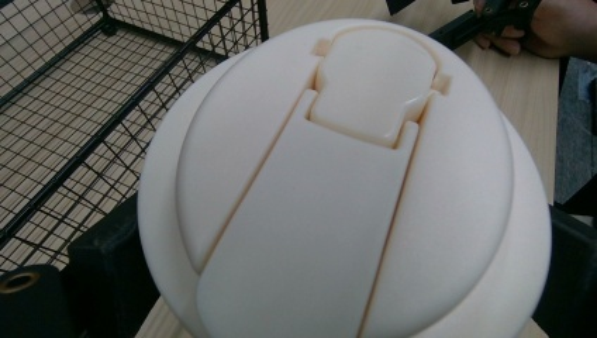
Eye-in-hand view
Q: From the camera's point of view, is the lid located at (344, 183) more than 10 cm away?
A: No.
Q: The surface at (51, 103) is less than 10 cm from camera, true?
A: No.
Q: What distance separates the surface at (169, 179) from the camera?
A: The surface at (169, 179) sits about 6.9 cm away.
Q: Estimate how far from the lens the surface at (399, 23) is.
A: It's about 35.0 cm away.
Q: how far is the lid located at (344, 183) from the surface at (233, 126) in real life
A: ~2.7 cm
